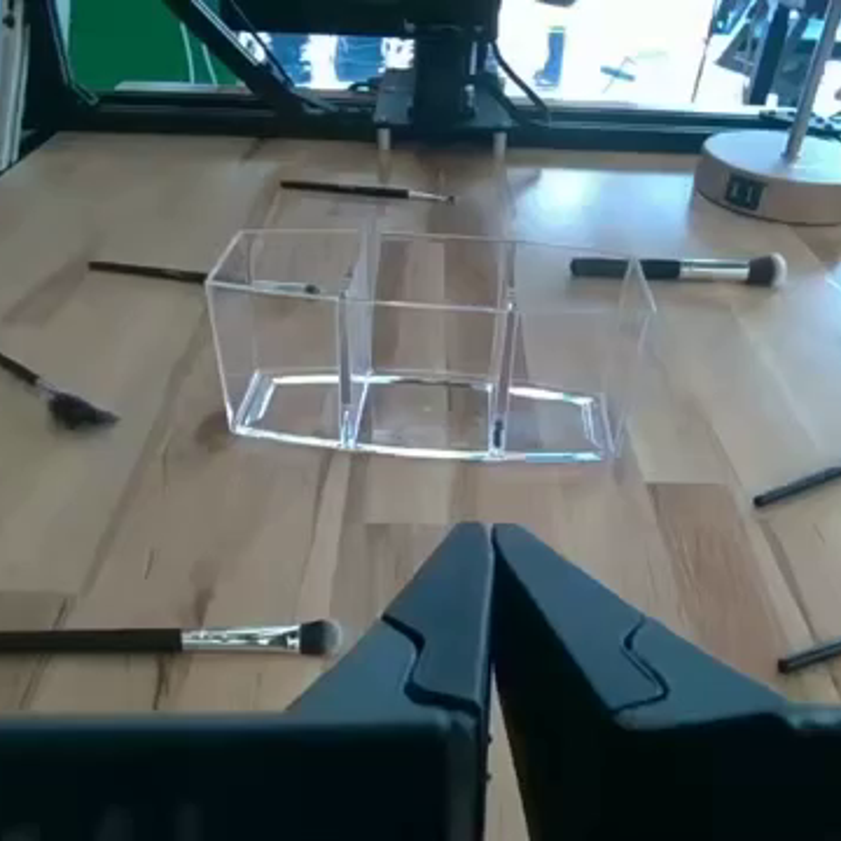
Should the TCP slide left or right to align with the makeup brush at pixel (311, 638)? left
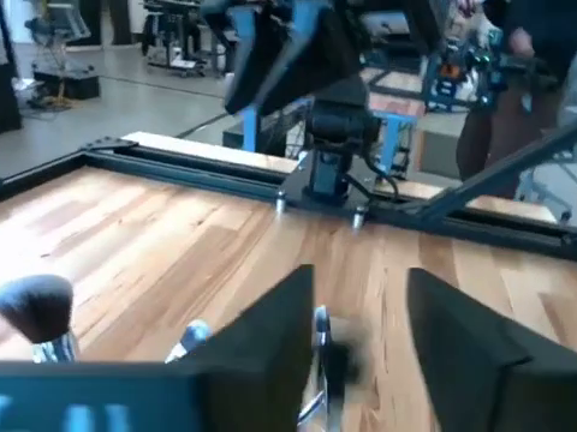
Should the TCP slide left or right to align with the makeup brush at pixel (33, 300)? left
